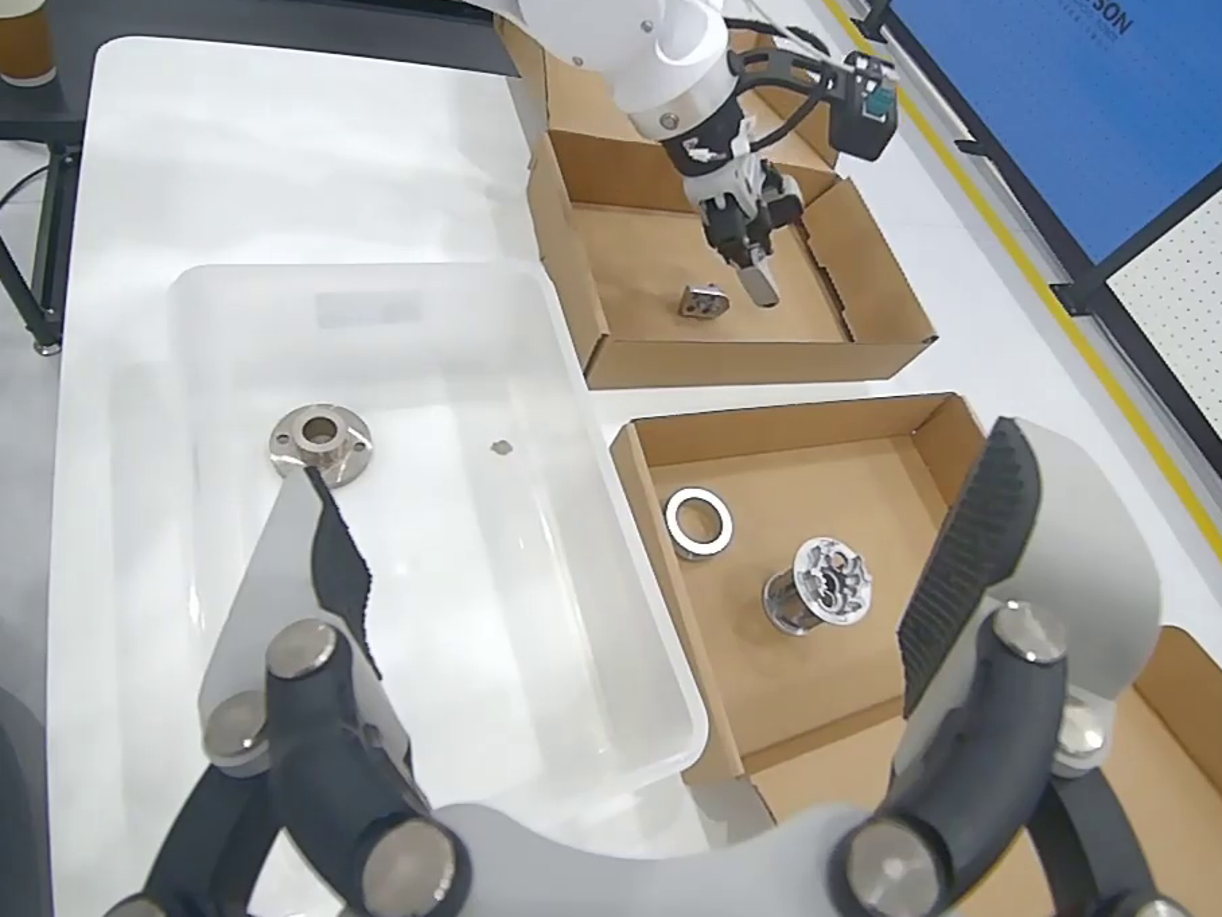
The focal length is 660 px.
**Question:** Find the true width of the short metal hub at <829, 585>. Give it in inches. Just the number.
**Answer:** 2.6

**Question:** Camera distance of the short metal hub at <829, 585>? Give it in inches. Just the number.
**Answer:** 15.4

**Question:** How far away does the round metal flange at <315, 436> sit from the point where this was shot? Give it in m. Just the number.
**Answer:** 0.372

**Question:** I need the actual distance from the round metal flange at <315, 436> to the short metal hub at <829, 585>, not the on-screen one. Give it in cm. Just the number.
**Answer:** 31.1

